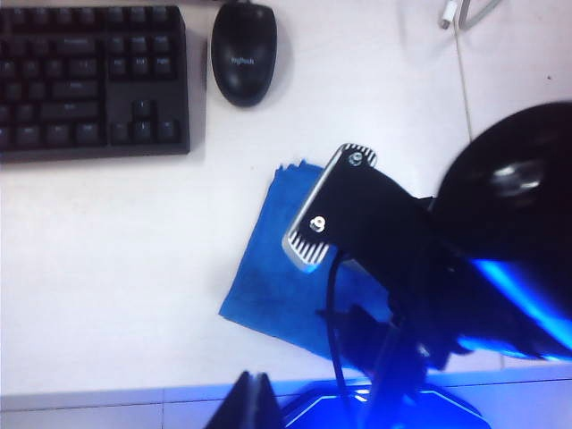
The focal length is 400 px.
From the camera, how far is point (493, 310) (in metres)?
0.190

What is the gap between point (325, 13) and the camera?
434mm

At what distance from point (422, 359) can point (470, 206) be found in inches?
4.48

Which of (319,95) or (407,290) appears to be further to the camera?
(319,95)

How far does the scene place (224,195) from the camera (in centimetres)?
38.0

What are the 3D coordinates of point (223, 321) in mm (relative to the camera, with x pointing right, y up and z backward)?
(-61, -93, -355)

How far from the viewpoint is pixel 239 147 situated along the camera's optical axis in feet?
1.285

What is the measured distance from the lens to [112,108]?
36.0 cm

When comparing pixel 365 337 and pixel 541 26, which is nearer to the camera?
pixel 365 337

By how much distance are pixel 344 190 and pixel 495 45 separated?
0.344 metres

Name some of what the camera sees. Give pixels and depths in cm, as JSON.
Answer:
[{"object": "rag", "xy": [268, 285], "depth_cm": 35.9}, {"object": "black keyboard", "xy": [89, 81], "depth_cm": 35.5}]

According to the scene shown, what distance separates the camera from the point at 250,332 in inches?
13.97

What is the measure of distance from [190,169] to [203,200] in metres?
0.033

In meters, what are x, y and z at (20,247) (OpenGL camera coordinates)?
(-0.238, -0.027, -0.354)

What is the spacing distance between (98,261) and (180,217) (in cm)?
7.8

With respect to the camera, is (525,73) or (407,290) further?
(525,73)

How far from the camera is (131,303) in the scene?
1.156 feet

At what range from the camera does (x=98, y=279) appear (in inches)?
13.96
